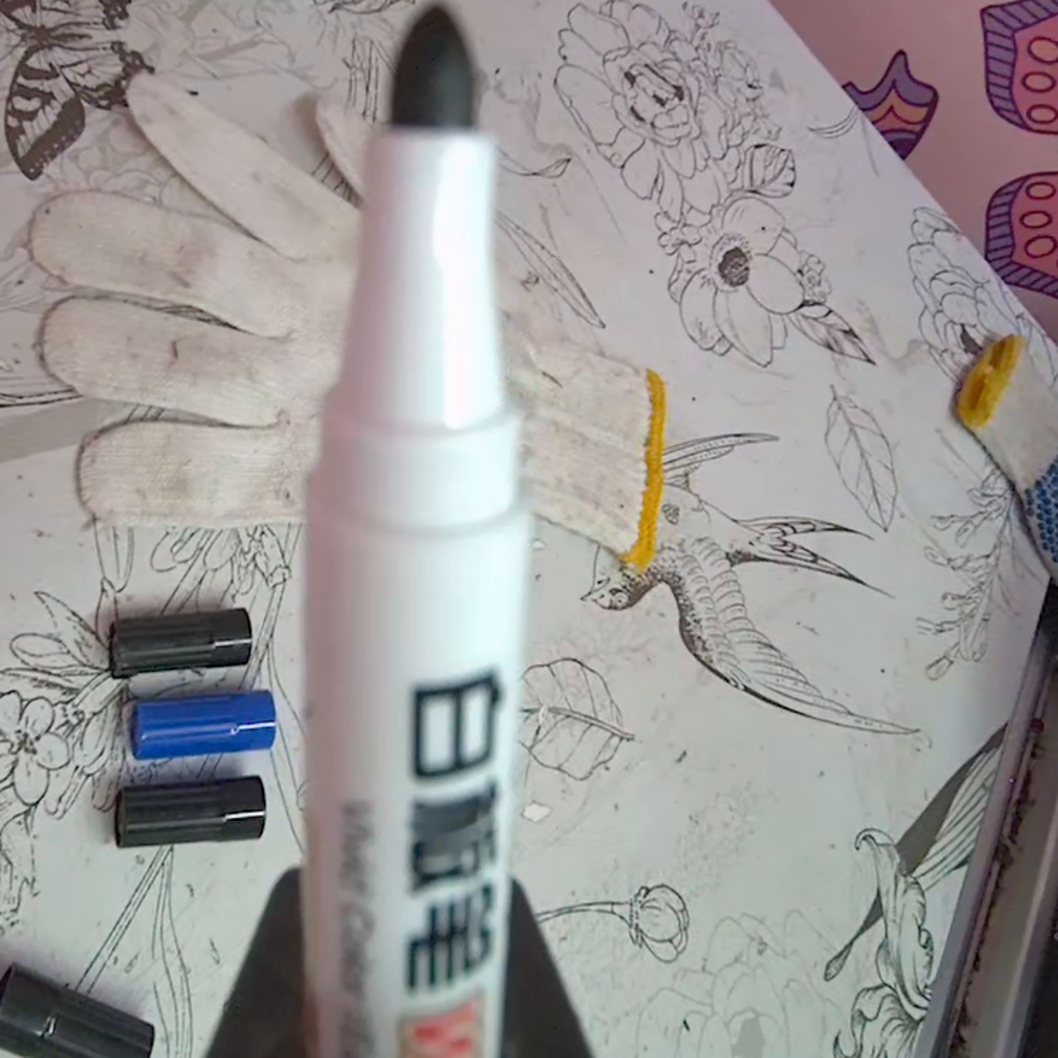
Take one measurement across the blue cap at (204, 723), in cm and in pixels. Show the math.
Actual span ≈ 3.4 cm
Opposite edges: (132, 730), (274, 718)
Span in pixels = √((274 − 132)² + (730 − 718)²) = 143 px
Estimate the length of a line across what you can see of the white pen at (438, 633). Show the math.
Actual span ≈ 1.2 cm
Opposite edges: (305, 630), (525, 636)
Span in pixels = √((525 − 305)² + (636 − 630)²) = 220 px
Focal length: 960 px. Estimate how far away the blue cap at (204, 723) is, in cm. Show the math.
Depth = focal length × actual span ÷ span in pixels = 960 × 3.4 ÷ 143 = 22.8 cm
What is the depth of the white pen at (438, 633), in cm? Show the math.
Depth = focal length × actual span ÷ span in pixels = 960 × 1.2 ÷ 220 = 5.2 cm
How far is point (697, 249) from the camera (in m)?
0.405
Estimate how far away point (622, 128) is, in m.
0.413
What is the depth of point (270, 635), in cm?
26.1
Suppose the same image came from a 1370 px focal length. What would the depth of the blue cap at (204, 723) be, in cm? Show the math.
Depth = focal length × actual span ÷ span in pixels = 1370 × 3.4 ÷ 143 = 32.6 cm
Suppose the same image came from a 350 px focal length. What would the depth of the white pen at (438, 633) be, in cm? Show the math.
Depth = focal length × actual span ÷ span in pixels = 350 × 1.2 ÷ 220 = 1.9 cm
